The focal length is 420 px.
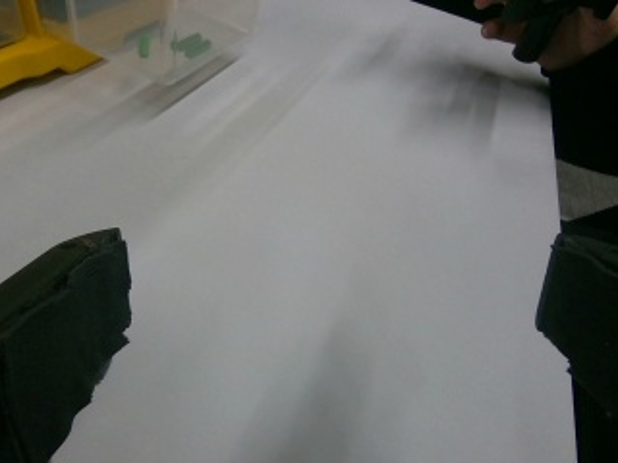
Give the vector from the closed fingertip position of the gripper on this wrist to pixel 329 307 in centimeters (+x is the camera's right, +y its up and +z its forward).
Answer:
(0.4, -2.8, 8.2)

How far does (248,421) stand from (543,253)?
20.2 centimetres

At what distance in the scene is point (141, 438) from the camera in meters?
0.142

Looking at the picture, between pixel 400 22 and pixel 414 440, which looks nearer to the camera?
pixel 414 440

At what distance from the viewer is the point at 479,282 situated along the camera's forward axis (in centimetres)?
22.9

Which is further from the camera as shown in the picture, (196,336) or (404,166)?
(404,166)

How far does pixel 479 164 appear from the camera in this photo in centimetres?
30.7

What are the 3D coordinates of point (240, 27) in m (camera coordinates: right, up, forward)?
(-0.053, 0.155, 0.317)

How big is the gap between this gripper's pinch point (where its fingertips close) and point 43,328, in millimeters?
70

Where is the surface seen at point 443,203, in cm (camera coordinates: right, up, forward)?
(8.4, 1.8, 26.8)

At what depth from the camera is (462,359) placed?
19.3 centimetres

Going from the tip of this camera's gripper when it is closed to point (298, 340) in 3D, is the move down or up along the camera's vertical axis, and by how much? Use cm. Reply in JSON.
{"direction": "down", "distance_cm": 4.0}

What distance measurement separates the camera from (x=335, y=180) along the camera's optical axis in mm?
261

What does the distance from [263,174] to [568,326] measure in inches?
7.55

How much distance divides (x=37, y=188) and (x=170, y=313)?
0.101 m

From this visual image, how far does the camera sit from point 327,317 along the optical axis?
192mm

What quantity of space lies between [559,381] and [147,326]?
0.186 m

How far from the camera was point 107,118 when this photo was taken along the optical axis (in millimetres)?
254

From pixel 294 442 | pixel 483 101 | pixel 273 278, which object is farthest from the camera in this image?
pixel 483 101

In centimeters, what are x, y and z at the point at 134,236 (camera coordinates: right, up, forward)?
(-8.4, -0.2, 19.9)

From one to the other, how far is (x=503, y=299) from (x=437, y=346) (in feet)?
0.179

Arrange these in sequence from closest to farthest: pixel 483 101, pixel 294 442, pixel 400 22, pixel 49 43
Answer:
pixel 294 442
pixel 49 43
pixel 483 101
pixel 400 22

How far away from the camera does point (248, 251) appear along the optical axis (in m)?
0.208

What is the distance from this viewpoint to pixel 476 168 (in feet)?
0.996

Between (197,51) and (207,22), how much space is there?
0.019 m

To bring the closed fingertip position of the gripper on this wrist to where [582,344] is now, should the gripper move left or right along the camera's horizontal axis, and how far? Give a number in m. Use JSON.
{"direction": "right", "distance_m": 0.046}

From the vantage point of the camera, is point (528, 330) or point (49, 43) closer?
point (528, 330)
